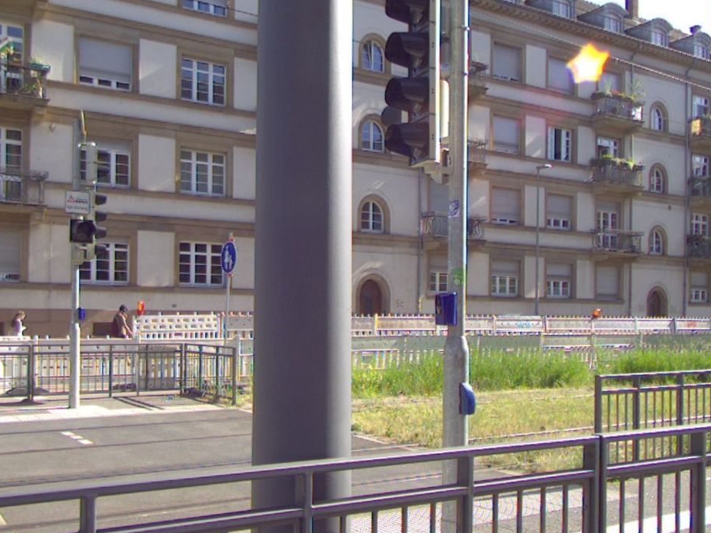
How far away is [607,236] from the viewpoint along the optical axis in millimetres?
38865

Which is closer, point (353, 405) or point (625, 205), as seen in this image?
point (353, 405)

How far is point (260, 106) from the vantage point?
255 centimetres

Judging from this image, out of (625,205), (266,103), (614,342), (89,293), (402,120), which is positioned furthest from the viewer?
(625,205)

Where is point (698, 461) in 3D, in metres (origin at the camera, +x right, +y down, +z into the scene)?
(3.40, 1.89, 7.94)

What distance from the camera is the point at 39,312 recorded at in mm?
23217

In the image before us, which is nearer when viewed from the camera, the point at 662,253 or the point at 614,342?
the point at 614,342

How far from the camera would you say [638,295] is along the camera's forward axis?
41.5 metres

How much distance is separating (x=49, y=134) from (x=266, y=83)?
2341 cm

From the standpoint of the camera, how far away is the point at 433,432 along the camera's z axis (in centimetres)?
977

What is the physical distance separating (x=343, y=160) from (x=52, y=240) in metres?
23.3

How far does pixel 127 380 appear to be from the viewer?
1534 centimetres

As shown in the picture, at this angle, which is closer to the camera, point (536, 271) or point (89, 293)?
point (89, 293)

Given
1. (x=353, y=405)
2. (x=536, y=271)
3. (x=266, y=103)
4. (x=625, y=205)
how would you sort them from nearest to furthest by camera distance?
(x=266, y=103) < (x=353, y=405) < (x=536, y=271) < (x=625, y=205)

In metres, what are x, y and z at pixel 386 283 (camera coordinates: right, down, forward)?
(1.19, 0.72, 31.55)

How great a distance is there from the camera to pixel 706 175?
43.9 m

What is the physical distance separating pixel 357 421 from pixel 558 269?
2966 cm

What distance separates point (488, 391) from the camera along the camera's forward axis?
49.0 feet

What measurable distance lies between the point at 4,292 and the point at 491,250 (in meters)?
21.3

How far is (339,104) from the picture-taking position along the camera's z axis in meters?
2.62

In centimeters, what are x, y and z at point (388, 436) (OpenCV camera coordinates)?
(38, 199, 917)

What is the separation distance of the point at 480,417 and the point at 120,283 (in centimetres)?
1720

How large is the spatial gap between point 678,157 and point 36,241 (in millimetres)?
34696
